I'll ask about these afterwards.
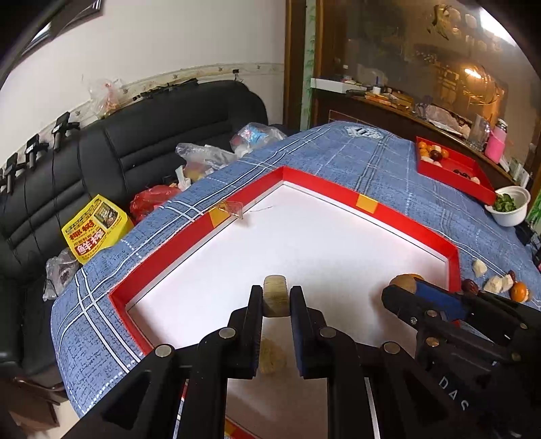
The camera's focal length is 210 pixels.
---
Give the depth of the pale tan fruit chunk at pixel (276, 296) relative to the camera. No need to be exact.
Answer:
Somewhere near 11 cm.
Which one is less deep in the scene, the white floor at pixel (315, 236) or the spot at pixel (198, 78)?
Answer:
That's the white floor at pixel (315, 236).
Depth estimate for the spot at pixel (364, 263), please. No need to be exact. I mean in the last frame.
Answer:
Looks like 19 cm.
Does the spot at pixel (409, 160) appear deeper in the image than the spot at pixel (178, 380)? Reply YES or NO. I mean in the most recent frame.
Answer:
YES
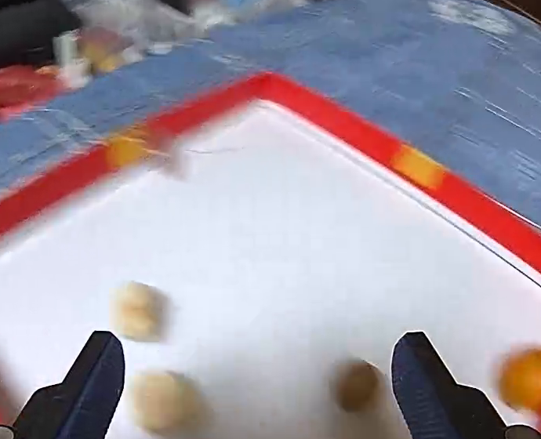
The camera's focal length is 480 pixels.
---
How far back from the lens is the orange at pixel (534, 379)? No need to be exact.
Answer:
I'd say 19 cm.
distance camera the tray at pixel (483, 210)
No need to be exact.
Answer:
Roughly 27 cm.
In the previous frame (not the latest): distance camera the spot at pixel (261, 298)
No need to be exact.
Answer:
That's 11 cm.
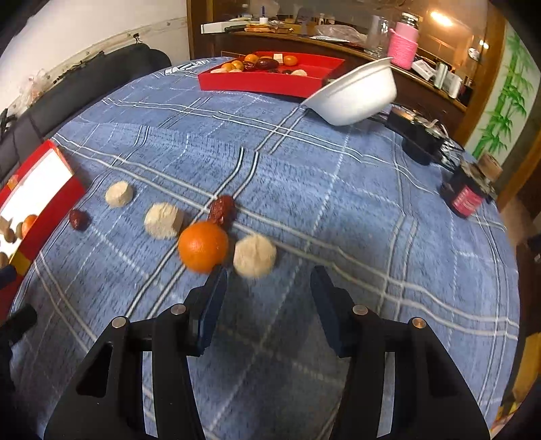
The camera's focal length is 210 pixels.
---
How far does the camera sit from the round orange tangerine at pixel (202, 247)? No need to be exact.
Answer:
Depth: 12 cm.
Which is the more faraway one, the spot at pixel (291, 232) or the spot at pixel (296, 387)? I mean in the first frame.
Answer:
That's the spot at pixel (291, 232).
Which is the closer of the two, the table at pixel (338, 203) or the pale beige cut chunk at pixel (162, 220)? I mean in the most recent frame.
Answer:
Closer: the pale beige cut chunk
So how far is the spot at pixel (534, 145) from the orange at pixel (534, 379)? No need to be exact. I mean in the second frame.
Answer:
Somewhere around 26 cm.
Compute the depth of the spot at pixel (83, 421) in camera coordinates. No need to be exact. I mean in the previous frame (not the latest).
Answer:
Maybe 8 cm.
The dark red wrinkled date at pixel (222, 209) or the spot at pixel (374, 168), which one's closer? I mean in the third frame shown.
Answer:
Pretty sure it's the dark red wrinkled date at pixel (222, 209).
